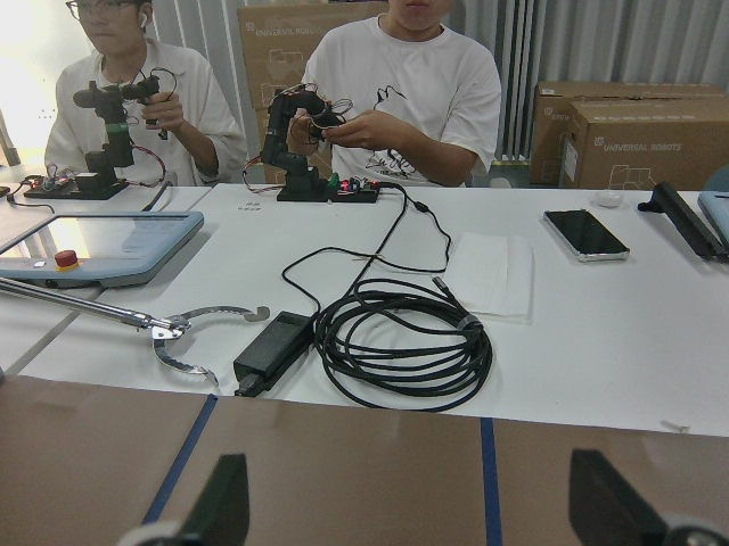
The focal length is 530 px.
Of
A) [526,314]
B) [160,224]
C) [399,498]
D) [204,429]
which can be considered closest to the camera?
[399,498]

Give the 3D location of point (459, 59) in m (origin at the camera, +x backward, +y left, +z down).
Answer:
(-1.321, -0.231, -0.533)

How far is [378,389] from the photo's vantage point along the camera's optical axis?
579mm

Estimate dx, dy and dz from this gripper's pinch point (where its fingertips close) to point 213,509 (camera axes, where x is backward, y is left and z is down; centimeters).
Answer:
(4.5, 4.5, -0.6)

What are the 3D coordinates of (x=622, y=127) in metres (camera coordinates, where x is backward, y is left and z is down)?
(-2.305, -1.113, -0.633)

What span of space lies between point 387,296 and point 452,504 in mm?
368

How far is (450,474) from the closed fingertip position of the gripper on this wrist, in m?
0.257

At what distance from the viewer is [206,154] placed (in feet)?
4.481

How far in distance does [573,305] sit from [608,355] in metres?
0.102

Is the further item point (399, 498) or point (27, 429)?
point (27, 429)

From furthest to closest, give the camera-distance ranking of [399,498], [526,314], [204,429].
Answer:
[526,314], [204,429], [399,498]

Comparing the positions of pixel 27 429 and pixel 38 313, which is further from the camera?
pixel 38 313

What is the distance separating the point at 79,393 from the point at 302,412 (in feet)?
0.695

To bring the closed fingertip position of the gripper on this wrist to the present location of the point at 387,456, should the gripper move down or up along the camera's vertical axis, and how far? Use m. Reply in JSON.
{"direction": "down", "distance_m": 0.085}

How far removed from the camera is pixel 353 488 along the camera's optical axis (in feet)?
1.271

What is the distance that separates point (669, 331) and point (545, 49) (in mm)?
2744

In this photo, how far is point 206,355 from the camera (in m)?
0.645

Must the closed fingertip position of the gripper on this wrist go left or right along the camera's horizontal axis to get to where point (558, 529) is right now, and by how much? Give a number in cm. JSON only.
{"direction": "right", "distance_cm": 11.6}

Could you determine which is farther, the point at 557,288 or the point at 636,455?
the point at 557,288

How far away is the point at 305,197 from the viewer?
41.03 inches

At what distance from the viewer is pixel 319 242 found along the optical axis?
0.886 metres

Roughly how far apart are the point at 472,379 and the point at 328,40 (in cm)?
111.8

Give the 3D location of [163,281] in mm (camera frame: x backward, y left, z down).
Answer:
(-798, 306, 13)

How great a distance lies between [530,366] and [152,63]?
1298 millimetres

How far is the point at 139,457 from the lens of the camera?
420mm

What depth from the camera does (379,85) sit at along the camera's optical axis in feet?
4.390

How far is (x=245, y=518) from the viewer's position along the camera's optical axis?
142 millimetres
